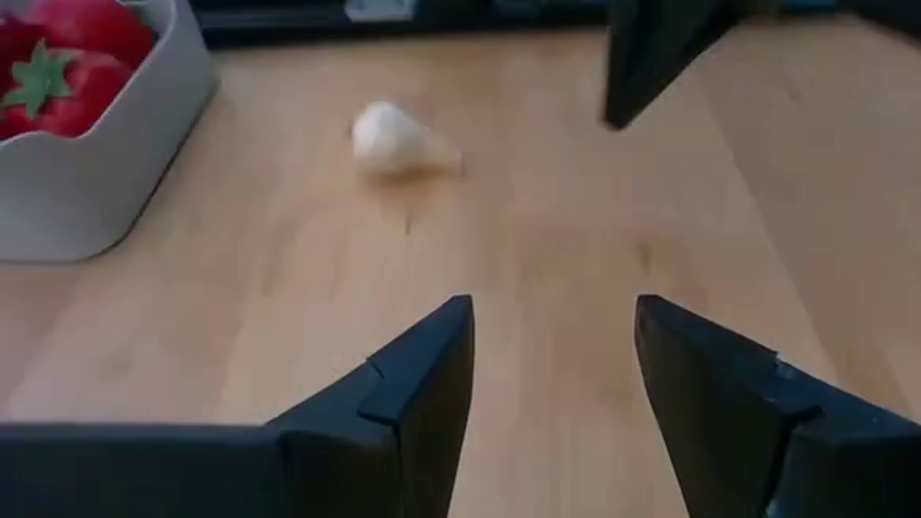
(1) how much to move the arm left or right and up or down so it lines up with the red tomato at (89, 22)
I need it in cm. Format: JSON Count right and down as positive.
Solution: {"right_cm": -26.3, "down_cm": -7.3}
(2) how much to move the arm left or right and up or down so it lines up with the whitish garlic bulb
I need it in cm. Format: JSON Use signs: + is right and down.
Solution: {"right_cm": -7.5, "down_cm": -0.4}
